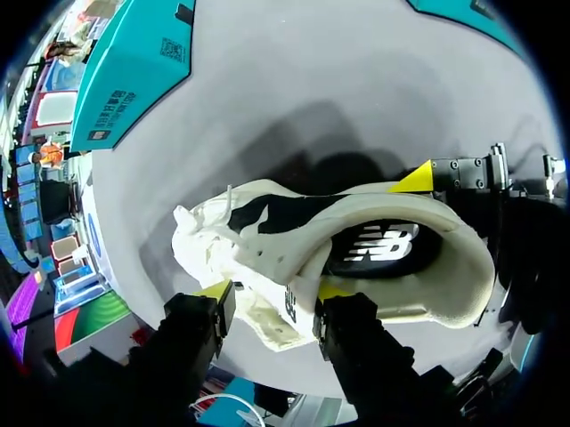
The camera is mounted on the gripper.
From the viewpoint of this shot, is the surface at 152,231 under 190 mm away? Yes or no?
No

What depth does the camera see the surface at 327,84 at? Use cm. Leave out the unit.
14.5

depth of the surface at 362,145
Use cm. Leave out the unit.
14.8

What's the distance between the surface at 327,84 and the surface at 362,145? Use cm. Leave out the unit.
6.9

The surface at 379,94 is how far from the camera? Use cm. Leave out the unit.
12.9

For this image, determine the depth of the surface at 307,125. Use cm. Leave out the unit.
16.3

